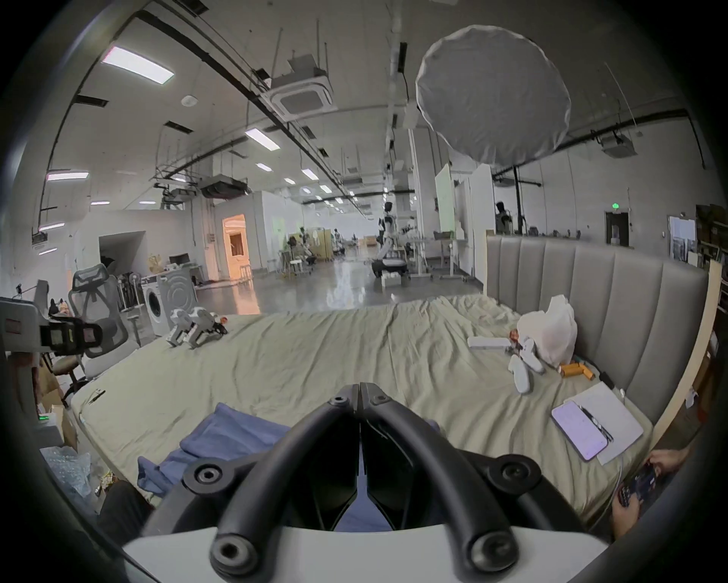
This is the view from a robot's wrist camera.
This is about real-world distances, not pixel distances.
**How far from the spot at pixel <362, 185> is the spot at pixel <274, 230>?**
3.64 meters.

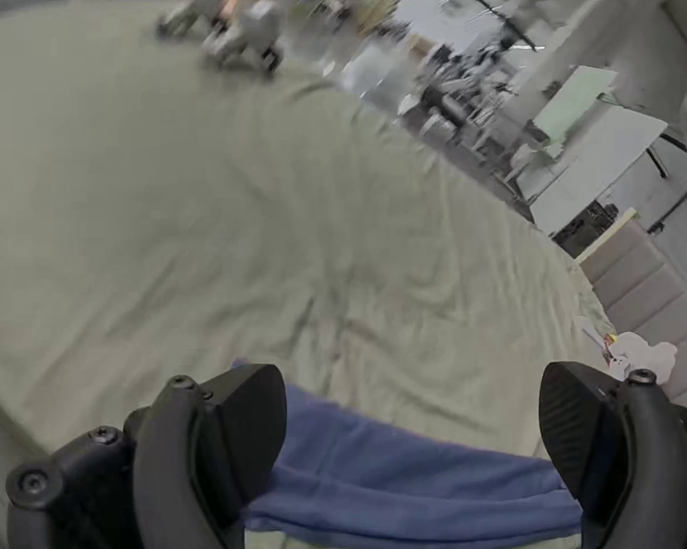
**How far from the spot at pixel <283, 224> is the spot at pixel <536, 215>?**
3.52 meters.

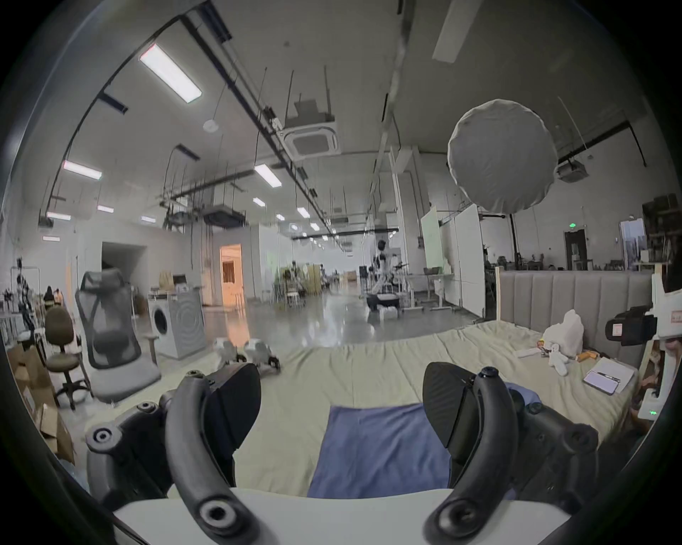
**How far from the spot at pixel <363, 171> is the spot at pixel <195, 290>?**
7.16 meters.

